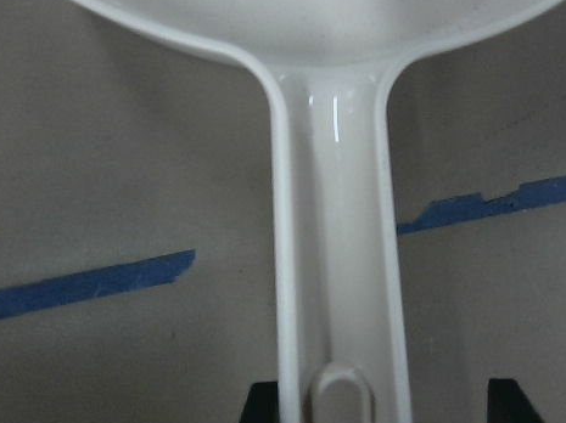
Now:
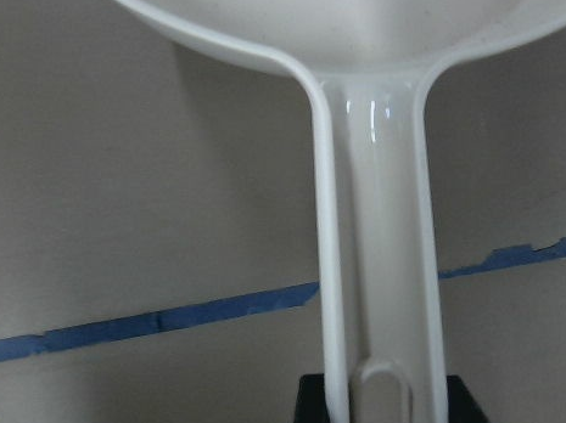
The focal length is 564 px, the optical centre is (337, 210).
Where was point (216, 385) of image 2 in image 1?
[56, 392]
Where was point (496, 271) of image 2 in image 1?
[434, 230]
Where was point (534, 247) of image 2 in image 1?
[486, 197]
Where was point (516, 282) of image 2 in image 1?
[462, 244]
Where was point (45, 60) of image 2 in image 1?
out of view
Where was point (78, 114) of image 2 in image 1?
out of view
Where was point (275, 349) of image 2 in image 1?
[137, 342]
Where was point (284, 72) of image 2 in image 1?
moved
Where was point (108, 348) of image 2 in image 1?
out of view
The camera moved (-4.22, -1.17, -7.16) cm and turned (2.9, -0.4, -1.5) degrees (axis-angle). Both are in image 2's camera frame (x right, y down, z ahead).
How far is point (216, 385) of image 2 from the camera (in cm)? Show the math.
Match in image 1: (56, 392)
Lens distortion: small
Without the rotation = (56, 392) rotated by (-2.9, 0.4, 1.5) degrees = (51, 416)
Shift in x = 51 - 216 = -165 px
Pixels from centre = 51 - 337 = -286 px
Depth = (focal length * move right - pixels from centre * move ahead) / shift = (564 * (-4.22) - (-286) * (-7.16)) / (-165) = (-2380.08 - 2047.76) / (-165) = -4427.84 / (-165) = 26.8 cm
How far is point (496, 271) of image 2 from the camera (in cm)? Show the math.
Match in image 1: (434, 230)
Lens distortion: small
Without the rotation = (434, 230) rotated by (-2.9, 0.4, 1.5) degrees = (437, 261)
Shift in x = 437 - 496 = -59 px
Pixels from centre = 437 - 337 = 100 px
Depth = (focal length * move right - pixels from centre * move ahead) / shift = (564 * (-4.22) - 100 * (-7.16)) / (-59) = (-2380.08 - (-716)) / (-59) = -1664.08 / (-59) = 28.2 cm
